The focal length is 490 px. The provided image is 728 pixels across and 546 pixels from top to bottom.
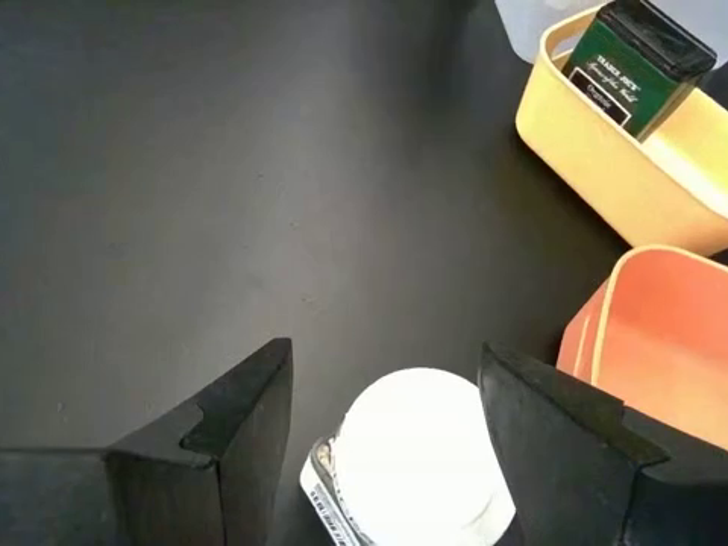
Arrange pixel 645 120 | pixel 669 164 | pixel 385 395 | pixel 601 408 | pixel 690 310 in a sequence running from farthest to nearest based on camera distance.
pixel 669 164 → pixel 645 120 → pixel 690 310 → pixel 385 395 → pixel 601 408

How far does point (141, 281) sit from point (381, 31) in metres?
0.252

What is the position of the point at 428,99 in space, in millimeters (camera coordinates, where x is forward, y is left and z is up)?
(335, -43, 117)

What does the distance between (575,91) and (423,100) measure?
3.96 inches

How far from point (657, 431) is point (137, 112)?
30.7 cm

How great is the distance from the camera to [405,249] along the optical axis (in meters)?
0.275

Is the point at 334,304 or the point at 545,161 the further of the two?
the point at 545,161

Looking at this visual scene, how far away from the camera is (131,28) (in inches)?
12.69

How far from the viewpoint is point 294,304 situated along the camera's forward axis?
0.248 meters

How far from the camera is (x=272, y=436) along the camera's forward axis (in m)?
0.082

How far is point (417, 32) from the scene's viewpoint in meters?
0.368

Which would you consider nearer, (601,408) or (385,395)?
(601,408)

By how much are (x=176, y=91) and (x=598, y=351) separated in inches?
10.83

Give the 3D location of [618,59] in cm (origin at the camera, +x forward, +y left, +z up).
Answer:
(27.2, -13.5, 11.4)

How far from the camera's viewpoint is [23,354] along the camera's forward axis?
0.212 metres

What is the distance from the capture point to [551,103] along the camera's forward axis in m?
0.283

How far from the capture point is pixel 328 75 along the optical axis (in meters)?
0.331

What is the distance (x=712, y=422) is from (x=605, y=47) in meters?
0.201

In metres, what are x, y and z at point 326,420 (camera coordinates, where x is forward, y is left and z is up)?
(0.223, 0.017, -0.068)

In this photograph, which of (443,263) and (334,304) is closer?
(334,304)

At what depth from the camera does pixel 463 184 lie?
0.998 ft

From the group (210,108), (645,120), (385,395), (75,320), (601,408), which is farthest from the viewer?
(210,108)
